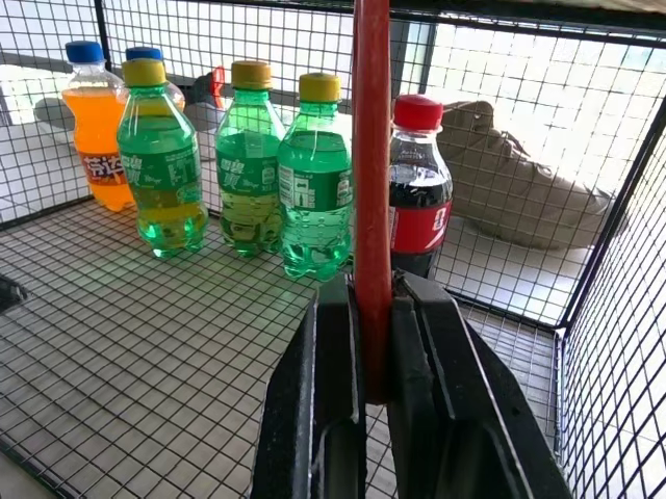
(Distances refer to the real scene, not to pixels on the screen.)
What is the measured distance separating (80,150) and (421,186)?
1.058 feet

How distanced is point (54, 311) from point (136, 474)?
0.15m

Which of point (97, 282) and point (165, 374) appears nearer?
point (165, 374)

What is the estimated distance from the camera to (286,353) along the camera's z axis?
71 millimetres

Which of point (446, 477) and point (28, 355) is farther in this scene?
point (28, 355)

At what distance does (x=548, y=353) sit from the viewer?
0.28 metres

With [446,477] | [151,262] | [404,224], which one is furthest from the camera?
[151,262]

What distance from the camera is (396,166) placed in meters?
0.25

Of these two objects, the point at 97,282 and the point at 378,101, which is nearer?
the point at 378,101

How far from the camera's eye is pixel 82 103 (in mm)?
364

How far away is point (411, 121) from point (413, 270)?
0.09 m

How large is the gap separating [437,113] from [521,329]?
6.84 inches

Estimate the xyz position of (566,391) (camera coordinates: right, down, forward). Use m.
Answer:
(0.146, 0.089, 0.250)

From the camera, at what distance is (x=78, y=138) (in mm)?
377

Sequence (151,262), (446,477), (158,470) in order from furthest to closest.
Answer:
(151,262), (158,470), (446,477)

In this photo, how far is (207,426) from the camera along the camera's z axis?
219 millimetres

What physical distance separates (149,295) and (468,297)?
247mm

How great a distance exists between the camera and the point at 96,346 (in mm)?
261

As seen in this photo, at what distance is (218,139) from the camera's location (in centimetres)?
31.3

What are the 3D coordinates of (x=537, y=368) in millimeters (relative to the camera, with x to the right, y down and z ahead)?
(138, 80, 270)

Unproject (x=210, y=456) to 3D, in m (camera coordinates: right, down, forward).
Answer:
(-0.060, 0.106, 0.204)

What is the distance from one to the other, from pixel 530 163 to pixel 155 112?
34.6 centimetres

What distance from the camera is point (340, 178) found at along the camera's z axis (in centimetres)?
28.6
